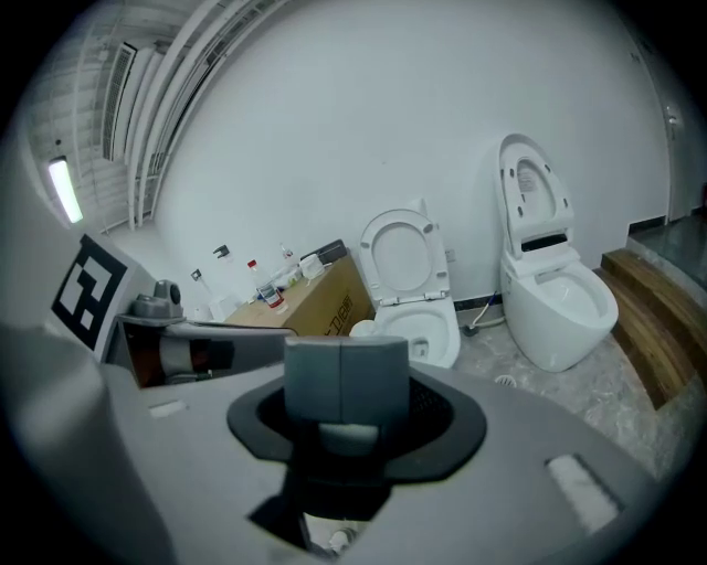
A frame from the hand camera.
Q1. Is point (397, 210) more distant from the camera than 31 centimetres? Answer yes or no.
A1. yes

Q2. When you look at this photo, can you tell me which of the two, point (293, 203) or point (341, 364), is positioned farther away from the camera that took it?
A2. point (293, 203)

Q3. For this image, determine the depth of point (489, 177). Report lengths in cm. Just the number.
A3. 62.7

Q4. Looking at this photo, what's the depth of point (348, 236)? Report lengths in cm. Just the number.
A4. 102.7

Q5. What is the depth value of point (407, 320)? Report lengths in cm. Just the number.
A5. 77.1

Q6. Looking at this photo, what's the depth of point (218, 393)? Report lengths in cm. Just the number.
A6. 4.6

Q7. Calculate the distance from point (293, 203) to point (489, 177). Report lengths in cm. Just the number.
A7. 116.2

